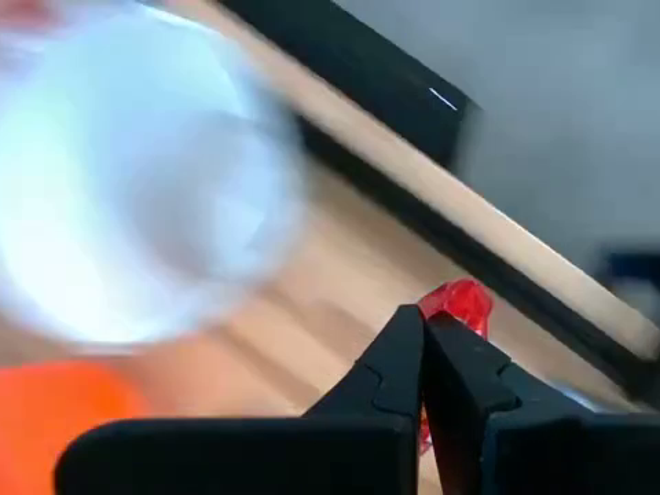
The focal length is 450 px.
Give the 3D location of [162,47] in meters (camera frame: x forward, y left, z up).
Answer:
(0.223, 0.079, 0.096)

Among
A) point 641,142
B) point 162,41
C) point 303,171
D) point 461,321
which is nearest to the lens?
point 461,321

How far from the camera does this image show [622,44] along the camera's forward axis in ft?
2.830

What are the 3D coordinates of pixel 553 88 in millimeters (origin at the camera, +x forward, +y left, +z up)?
(877, -464, 331)

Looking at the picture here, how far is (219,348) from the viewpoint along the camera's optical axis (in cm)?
32.0

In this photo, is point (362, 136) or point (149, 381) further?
point (149, 381)

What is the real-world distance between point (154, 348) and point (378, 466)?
12.82 inches

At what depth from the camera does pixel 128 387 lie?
0.332m

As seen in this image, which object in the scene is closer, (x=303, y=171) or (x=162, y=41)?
(x=162, y=41)

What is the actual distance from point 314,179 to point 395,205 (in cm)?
6.0

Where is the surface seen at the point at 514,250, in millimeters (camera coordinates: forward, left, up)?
(267, -115, -2)

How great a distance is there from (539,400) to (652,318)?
264mm

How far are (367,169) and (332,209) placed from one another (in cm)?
3.8

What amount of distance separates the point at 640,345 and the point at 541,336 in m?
0.057

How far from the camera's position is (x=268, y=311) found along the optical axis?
1.028 ft

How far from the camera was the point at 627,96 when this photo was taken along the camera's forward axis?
84.8cm

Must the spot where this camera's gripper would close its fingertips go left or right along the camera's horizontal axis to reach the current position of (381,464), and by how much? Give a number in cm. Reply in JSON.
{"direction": "left", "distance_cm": 1.9}

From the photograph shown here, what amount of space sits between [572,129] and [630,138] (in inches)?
4.65

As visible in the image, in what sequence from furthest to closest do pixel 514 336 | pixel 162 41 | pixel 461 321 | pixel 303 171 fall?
pixel 303 171, pixel 514 336, pixel 162 41, pixel 461 321

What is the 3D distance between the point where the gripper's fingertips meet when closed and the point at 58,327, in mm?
179

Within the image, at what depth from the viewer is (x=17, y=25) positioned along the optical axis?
35.8cm

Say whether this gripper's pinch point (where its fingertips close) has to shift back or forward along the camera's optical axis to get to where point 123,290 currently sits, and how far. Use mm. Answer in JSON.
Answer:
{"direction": "forward", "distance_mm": 131}

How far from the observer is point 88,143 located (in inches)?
9.89

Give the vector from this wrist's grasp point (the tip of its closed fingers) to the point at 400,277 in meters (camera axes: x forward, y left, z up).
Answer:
(0.188, -0.024, -0.001)

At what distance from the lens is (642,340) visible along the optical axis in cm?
25.0

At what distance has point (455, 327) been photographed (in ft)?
0.291

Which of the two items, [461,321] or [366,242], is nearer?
[461,321]
